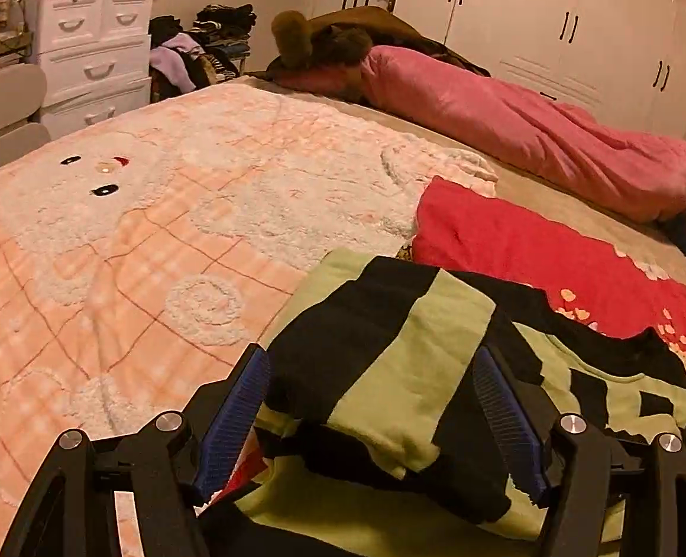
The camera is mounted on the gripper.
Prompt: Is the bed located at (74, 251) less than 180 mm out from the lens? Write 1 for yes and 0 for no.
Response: 0

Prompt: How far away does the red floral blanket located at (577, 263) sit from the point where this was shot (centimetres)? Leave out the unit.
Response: 37.8

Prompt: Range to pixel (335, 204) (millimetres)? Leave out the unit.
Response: 402

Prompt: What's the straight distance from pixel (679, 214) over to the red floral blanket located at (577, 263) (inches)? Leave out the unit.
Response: 23.0

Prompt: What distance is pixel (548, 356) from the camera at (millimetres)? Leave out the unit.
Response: 251

